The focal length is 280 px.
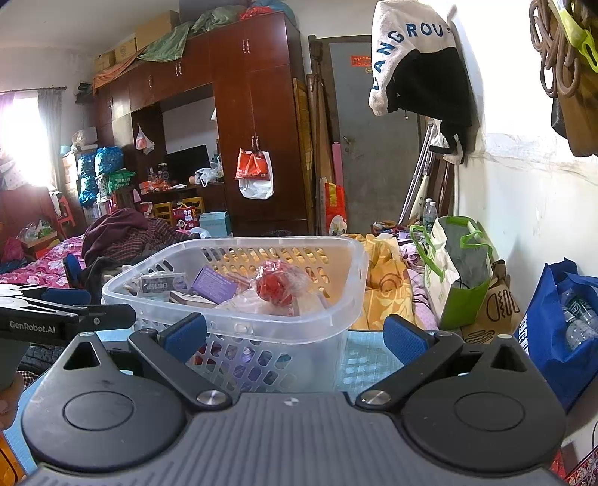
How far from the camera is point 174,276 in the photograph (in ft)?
1.034

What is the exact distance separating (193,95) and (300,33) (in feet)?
4.391

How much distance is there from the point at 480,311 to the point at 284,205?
6.610 ft

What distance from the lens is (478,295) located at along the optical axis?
621mm

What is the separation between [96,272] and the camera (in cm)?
90.4

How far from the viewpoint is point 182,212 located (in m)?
2.609

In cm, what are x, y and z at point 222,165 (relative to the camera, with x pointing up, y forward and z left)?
(81.3, 254.3, 70.7)

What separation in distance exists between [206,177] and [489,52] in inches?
102.00

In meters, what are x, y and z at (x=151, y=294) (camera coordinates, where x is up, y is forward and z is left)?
(-0.054, 0.304, 0.175)

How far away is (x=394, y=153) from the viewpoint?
2428mm

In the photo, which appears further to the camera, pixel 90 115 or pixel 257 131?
pixel 90 115

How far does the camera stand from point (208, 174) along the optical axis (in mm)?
2673

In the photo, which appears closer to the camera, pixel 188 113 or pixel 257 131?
pixel 257 131

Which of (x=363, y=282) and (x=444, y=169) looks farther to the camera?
(x=444, y=169)

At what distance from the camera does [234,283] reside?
0.347m

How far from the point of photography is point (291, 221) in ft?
8.442

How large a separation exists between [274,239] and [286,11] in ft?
9.441

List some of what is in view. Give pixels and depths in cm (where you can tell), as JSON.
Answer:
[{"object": "green-handled bag", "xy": [456, 269], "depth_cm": 61.8}, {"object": "basket", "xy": [336, 284]}, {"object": "red ball", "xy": [275, 286], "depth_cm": 23.9}]
